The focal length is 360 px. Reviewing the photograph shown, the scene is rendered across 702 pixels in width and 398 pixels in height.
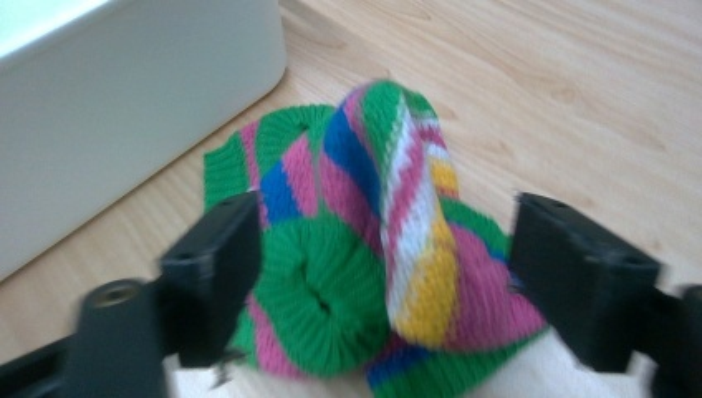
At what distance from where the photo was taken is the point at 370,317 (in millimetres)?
130

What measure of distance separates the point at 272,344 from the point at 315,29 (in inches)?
8.35

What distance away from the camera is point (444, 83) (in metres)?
0.226

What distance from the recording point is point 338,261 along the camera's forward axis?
132 millimetres

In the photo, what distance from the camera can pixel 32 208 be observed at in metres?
0.153

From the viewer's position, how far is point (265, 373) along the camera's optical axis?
15.0 centimetres

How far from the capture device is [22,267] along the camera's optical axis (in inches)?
6.93

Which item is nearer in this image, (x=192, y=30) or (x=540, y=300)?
(x=540, y=300)

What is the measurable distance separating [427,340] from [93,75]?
0.151 meters

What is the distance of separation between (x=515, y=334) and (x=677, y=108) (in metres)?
0.181

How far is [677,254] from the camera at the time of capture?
0.168 m

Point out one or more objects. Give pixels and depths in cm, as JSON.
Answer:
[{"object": "striped knitted sock", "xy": [373, 249], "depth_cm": 13.7}]

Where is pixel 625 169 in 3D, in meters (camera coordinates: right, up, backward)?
(0.147, 0.015, -0.191)

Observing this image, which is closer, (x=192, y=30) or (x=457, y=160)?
(x=192, y=30)

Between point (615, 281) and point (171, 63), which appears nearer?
point (615, 281)

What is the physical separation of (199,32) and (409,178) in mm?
117

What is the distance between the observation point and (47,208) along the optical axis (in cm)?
15.8

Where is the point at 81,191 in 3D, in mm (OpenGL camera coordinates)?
(-125, 3, -166)
